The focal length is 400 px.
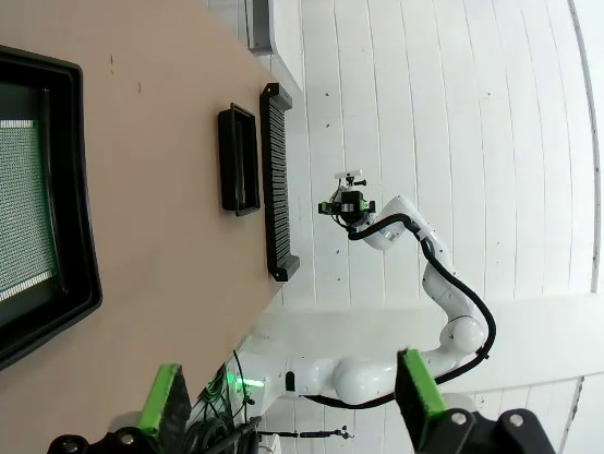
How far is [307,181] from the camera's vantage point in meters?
2.101

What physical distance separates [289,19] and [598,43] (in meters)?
1.911

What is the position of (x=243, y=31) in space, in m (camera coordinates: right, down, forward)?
(-0.331, -1.117, 2.045)

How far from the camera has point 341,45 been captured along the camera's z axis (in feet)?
6.612

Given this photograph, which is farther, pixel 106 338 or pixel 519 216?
pixel 519 216

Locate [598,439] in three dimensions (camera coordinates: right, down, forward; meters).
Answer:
(2.028, 1.422, 1.848)

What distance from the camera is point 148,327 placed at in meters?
0.395

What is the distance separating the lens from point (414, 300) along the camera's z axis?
2.038 metres

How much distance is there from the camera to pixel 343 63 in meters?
2.022

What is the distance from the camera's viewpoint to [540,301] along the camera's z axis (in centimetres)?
189.9

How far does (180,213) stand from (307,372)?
2.286 ft

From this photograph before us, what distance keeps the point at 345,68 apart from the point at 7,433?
2140 mm

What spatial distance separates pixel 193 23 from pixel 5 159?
39.4 cm

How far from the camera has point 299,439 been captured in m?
2.250

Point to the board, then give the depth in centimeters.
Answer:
[4, 215], 21.1 centimeters

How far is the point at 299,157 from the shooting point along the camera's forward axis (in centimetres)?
210.2

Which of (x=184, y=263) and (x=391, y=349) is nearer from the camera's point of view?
(x=184, y=263)

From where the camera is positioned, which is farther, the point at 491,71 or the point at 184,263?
the point at 491,71
